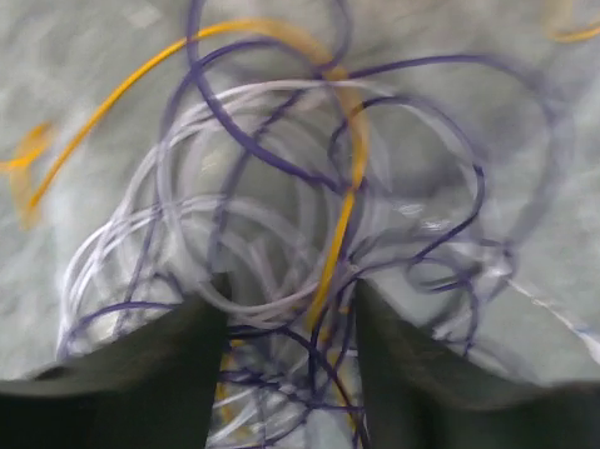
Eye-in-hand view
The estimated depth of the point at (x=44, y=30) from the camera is 149 millimetres.
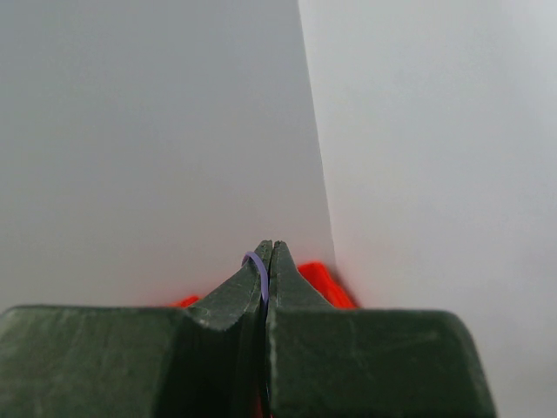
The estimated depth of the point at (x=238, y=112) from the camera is 588 millimetres.
